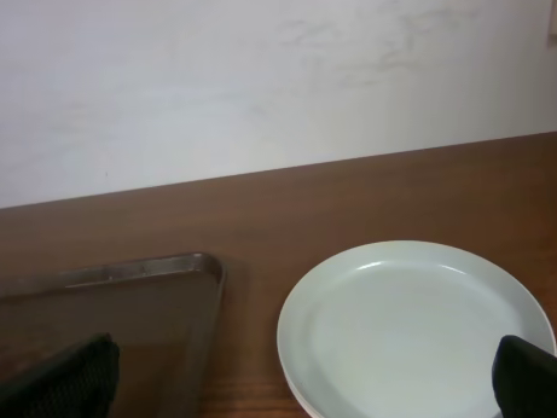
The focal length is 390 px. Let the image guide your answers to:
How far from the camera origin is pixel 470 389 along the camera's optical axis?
24.8 centimetres

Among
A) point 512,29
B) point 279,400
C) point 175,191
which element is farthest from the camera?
point 175,191

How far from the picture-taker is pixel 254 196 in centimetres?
56.2

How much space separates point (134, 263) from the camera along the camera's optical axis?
441 mm

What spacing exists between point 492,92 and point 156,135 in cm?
50.2

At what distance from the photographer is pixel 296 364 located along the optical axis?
11.35 inches

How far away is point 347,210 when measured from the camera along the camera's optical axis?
481mm

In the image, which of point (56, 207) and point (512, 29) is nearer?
point (512, 29)

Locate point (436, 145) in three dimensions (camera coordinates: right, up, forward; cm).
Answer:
(24.5, 9.8, 58.9)

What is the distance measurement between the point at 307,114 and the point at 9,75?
432 millimetres

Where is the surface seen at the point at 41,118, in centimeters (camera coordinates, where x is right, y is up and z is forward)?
(-35.6, 13.6, 61.2)

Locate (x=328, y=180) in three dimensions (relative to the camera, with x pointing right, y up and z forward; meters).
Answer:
(0.072, 0.041, 0.562)

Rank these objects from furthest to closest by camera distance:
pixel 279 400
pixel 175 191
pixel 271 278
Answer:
1. pixel 175 191
2. pixel 271 278
3. pixel 279 400

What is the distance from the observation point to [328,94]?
0.563 meters

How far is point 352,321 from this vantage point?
319 mm

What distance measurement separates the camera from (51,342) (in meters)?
0.374

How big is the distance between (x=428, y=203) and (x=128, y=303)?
0.349 metres

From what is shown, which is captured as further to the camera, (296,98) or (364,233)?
(296,98)

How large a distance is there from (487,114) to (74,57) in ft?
1.962

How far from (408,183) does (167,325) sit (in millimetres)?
343

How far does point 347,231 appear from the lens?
44.1 cm

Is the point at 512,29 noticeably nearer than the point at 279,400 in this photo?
No

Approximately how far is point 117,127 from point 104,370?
579 millimetres
